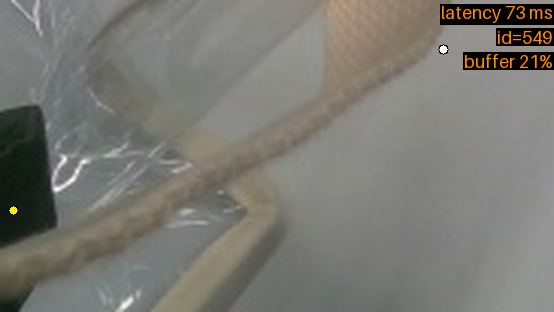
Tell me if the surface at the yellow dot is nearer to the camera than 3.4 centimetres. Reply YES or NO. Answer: NO
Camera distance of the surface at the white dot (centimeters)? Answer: 23.4 centimetres
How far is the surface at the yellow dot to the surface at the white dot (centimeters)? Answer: 18.4 centimetres
